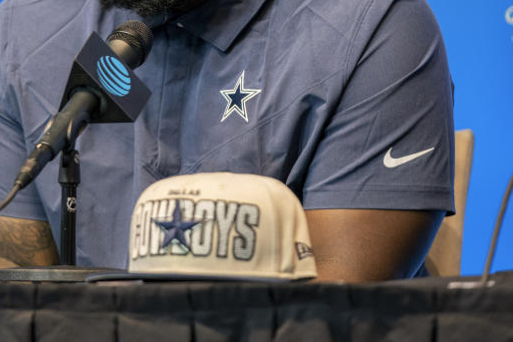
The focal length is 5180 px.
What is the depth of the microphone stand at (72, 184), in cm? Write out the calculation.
Edges: (71, 123), (66, 267)
Actual size across the line of sight ~ 15.1 cm
Apparent size = sqrt((71 - 66)**2 + (267 - 123)**2) = 144 px
Depth = focal length * actual size / apparent size = 5180 * 15.1 / 144 = 543.2 cm
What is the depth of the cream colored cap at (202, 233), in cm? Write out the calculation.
Edges: (88, 278), (315, 277)
Actual size across the line of sight ~ 22.7 cm
Apparent size = sqrt((315 - 88)**2 + (278 - 277)**2) = 227 px
Depth = focal length * actual size / apparent size = 5180 * 22.7 / 227 = 518.0 cm
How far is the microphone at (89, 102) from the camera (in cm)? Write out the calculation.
Edges: (148, 26), (16, 186)
Actual size across the line of sight ~ 21.7 cm
Apparent size = sqrt((148 - 16)**2 + (186 - 26)**2) = 207 px
Depth = focal length * actual size / apparent size = 5180 * 21.7 / 207 = 543.0 cm
